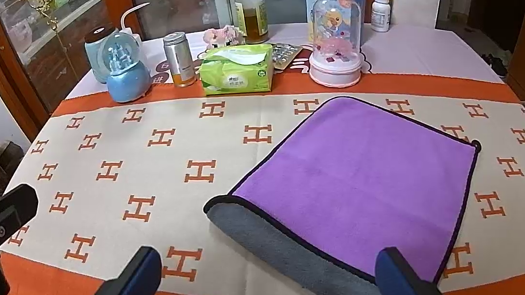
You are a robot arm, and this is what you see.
Which one is the better candidate to be covered up by placing the other over it, the green tissue pack or the purple towel near (x=362, y=178)?
The green tissue pack
Would you advise leaving a smaller empty area for the green tissue pack than for the purple towel near (x=362, y=178) on a desk?
Yes
If the camera had to dodge the purple towel near (x=362, y=178), which way should it dodge, right or left?
Left
